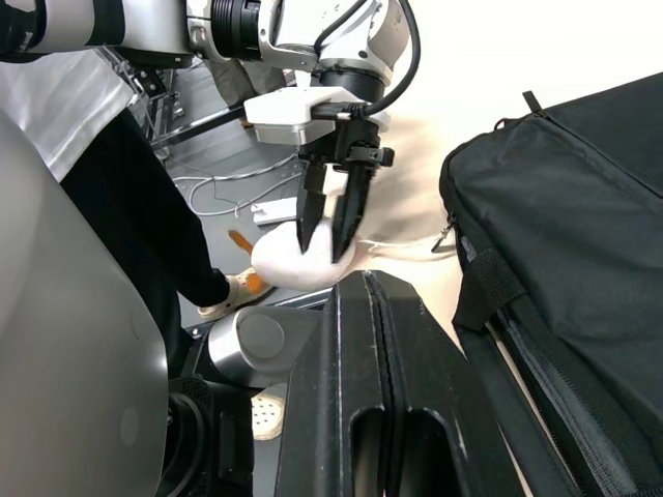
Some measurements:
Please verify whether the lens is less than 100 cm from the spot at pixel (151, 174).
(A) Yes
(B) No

A

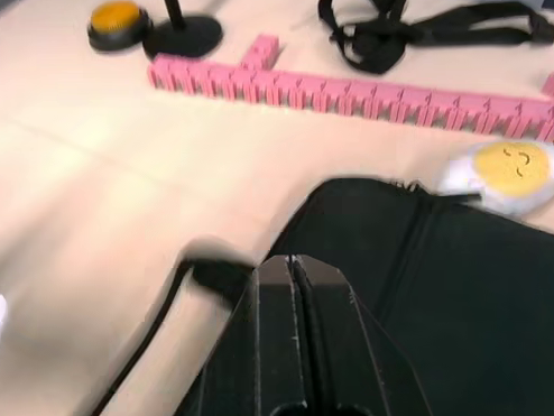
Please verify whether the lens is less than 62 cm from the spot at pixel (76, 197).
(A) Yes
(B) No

A

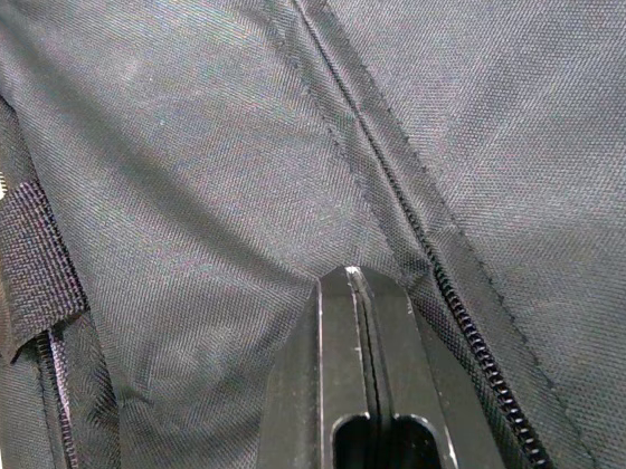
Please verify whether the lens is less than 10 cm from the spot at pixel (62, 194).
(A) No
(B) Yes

A

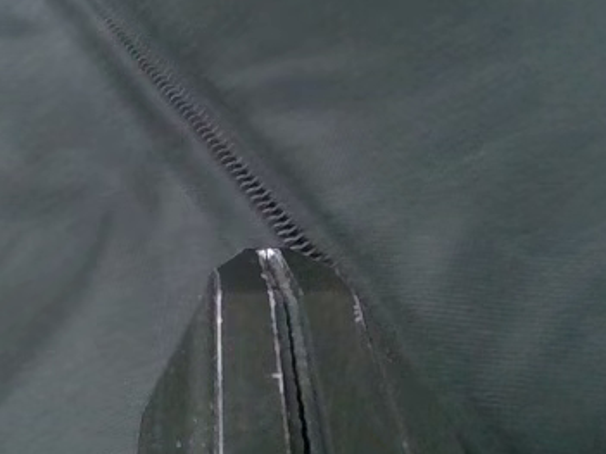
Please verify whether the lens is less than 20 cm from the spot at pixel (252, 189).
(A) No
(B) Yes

B

